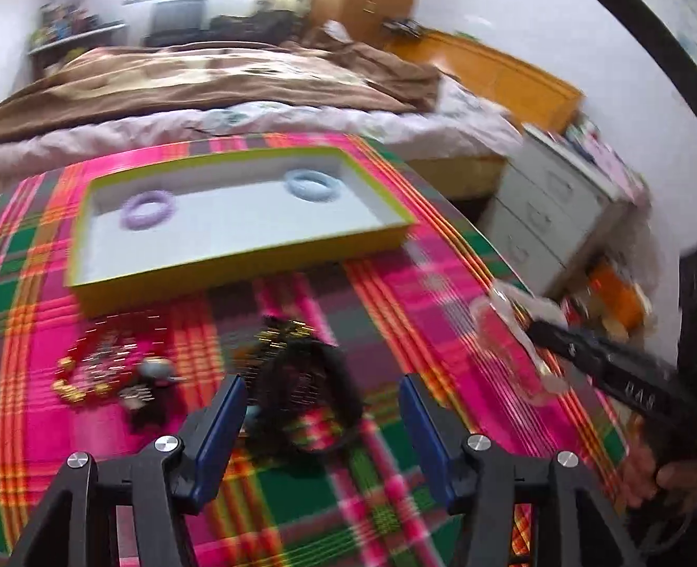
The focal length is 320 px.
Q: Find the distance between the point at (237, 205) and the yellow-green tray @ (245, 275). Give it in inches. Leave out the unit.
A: 3.9
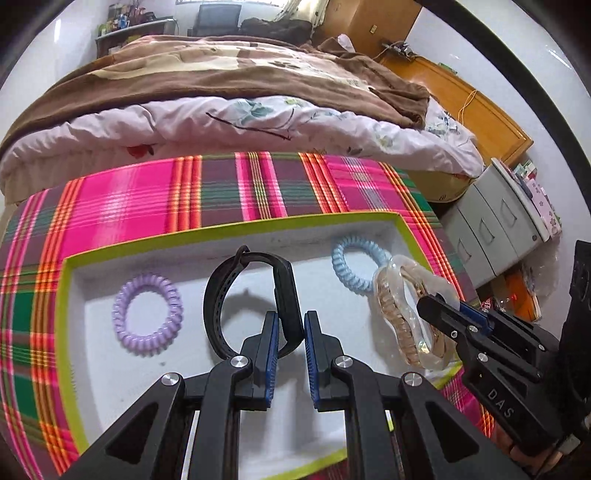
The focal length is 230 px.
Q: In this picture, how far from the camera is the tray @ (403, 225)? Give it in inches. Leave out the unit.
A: 7.5
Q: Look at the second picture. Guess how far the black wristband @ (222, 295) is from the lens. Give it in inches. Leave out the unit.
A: 5.0
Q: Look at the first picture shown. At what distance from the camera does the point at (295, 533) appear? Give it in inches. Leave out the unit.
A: 4.9
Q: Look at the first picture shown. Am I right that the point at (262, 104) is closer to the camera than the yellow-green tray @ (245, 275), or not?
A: nope
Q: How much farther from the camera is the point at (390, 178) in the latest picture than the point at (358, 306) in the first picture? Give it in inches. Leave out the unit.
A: 1.9
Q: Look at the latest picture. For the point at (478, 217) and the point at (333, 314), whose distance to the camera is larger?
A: point at (478, 217)
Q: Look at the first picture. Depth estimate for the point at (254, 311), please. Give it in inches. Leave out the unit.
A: 8.4
